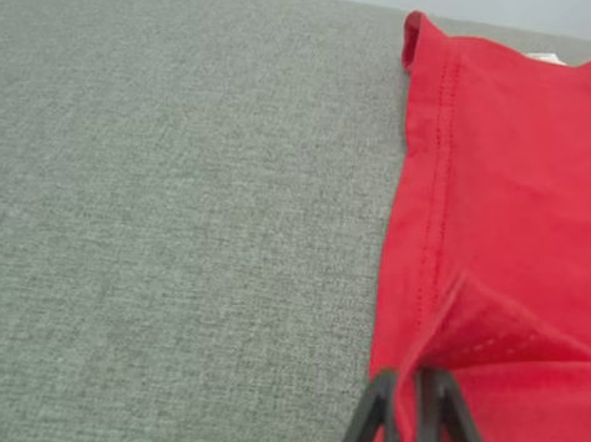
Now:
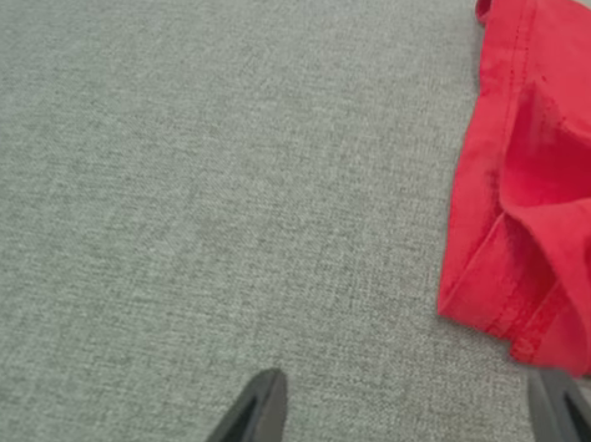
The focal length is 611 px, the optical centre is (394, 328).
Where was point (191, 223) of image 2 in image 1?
[102, 325]
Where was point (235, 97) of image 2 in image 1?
[150, 175]
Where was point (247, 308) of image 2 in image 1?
[164, 419]
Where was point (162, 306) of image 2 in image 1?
[72, 425]
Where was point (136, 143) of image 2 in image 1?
[43, 236]
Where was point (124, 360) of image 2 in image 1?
out of view
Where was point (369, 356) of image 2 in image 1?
out of view
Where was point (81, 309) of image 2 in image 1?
out of view
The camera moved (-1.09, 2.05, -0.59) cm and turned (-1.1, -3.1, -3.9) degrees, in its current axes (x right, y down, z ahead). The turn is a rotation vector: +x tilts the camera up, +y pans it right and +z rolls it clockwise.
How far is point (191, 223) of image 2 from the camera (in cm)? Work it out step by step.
Match in image 1: (102, 325)
Lens distortion: small
With the camera's turn undone = (102, 325) rotated by (1.1, 3.1, 3.9) degrees = (143, 295)
Shift in y = 295 - 223 = 72 px
Pixels from centre = 295 - 328 = -33 px
Depth = (focal length * move down - pixels from centre * move ahead) / shift = (611 * 2.05 - (-33) * (-0.59)) / 72 = (1252.55 - 19.47) / 72 = 1233.08 / 72 = 17.1 cm
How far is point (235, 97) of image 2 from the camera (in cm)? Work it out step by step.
Match in image 1: (150, 175)
Lens distortion: small
With the camera's turn undone = (150, 175) rotated by (1.1, 3.1, 3.9) degrees = (197, 151)
Shift in y = 151 - 97 = 54 px
Pixels from centre = 151 - 328 = -177 px
Depth = (focal length * move down - pixels from centre * move ahead) / shift = (611 * 2.05 - (-177) * (-0.59)) / 54 = (1252.55 - 104.43) / 54 = 1148.12 / 54 = 21.3 cm
